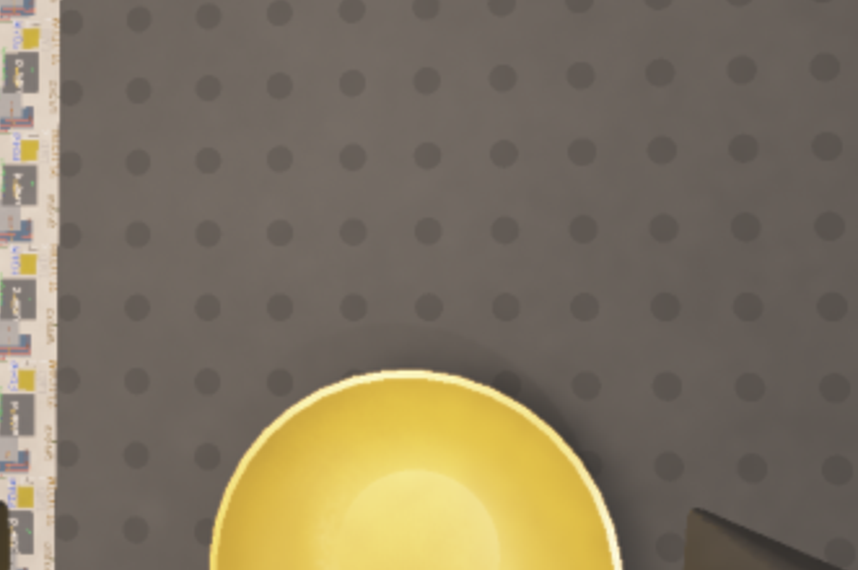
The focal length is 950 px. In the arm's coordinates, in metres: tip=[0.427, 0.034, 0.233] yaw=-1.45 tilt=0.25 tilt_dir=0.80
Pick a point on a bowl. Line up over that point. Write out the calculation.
Bowl: pixel (416, 553)
Where the gripper would land: (450, 362)
Offset right in the picture ≈ -0.014 m
Offset up in the picture ≈ -0.088 m
Picture right, in the arm's axes = (cos(yaw), sin(yaw)) = (cos(-1.45), sin(-1.45)) = (0.121, -0.993)
Picture up, in the arm's axes = (-sin(yaw), cos(yaw)) = (0.993, 0.121)
Move = offset right × picture right + offset up × picture up = -0.014 × (0.121, -0.993) + (-0.088) × (0.993, 0.121) = (-0.089, 0.003) m
Goal = tip + move = (0.427, 0.034) + (-0.089, 0.003) = (0.338, 0.037) m
Distance to move = √((-0.089)² + 0.003²) = 0.089 m
Lined up already (within 0.02 m)? 0.089 ≥ 0.02, so no
